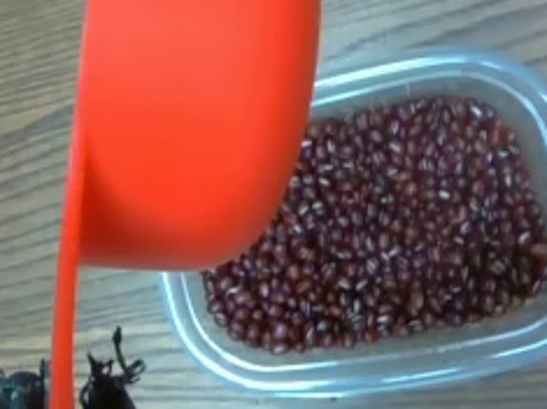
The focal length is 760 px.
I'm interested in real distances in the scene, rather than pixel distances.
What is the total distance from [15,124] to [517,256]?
0.812ft

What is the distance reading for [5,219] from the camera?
39.3 centimetres

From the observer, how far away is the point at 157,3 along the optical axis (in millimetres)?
88

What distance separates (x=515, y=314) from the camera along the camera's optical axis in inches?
12.31

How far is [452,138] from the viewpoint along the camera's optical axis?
33.1cm

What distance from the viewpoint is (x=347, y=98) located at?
12.07 inches

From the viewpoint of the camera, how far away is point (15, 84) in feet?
1.291

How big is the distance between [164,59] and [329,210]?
0.814 feet

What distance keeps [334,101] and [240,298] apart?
90mm

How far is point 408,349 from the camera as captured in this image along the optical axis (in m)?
0.311

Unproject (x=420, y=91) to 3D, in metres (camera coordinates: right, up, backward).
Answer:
(0.056, 0.045, -0.319)

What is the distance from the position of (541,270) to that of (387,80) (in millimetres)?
91

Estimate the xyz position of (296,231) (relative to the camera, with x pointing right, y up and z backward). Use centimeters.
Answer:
(0.8, -1.1, -33.2)

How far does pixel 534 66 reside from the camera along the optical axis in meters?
0.361

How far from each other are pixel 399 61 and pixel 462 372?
114 mm

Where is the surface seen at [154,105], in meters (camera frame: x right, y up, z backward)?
(-0.014, 0.012, -0.089)

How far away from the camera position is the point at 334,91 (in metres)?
0.302
